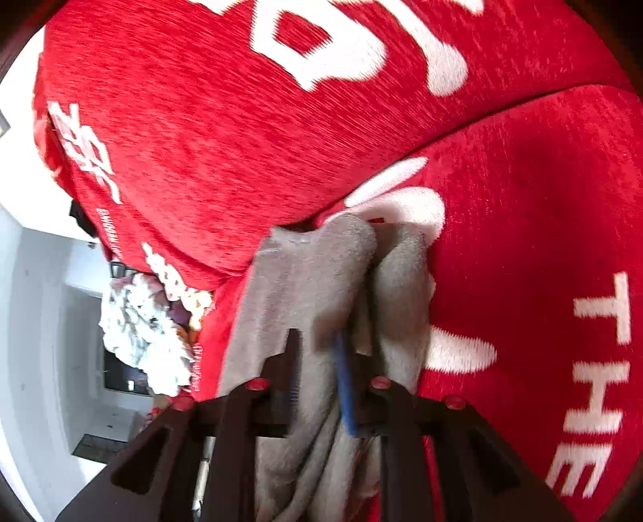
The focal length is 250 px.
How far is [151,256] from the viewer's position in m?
0.66

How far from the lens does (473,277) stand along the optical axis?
0.359ft

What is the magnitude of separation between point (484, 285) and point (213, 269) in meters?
0.55

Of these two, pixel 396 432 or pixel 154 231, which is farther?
pixel 154 231

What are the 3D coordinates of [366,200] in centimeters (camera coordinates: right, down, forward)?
(4.4, -6.4, 20.5)

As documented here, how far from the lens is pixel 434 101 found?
4.29 inches

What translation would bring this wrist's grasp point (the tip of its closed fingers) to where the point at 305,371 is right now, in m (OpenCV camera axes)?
(-0.006, 0.010, -0.018)

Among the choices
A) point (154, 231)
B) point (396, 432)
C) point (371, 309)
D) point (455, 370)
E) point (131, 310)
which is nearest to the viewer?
point (396, 432)

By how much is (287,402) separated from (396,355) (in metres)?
0.07

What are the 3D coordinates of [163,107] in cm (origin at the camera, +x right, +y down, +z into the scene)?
(-12.2, -13.4, 13.8)

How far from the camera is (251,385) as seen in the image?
7.6cm

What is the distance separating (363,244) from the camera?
0.13 meters

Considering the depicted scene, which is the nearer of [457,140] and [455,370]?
[455,370]

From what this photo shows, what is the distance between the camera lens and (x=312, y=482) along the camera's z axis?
0.291 feet

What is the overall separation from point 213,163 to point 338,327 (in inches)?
6.93

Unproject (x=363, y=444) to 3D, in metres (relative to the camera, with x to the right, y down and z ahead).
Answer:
(0.023, 0.084, 0.100)

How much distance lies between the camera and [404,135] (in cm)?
14.4

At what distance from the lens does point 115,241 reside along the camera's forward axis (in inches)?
25.00

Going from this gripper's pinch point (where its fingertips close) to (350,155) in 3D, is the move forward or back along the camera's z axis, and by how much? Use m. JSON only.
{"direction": "forward", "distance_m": 0.039}

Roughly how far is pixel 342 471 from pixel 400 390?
6.3 centimetres

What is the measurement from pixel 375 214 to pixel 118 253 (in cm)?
98.5

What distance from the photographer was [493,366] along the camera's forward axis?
86 millimetres

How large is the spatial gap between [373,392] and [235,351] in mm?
193

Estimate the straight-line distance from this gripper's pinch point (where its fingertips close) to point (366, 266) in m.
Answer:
0.05

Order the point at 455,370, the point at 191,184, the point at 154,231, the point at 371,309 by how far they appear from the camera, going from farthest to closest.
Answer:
1. the point at 154,231
2. the point at 191,184
3. the point at 371,309
4. the point at 455,370

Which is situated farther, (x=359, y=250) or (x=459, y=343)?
(x=359, y=250)

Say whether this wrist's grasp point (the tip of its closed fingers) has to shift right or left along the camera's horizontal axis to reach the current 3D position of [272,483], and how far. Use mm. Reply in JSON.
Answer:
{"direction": "left", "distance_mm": 23}
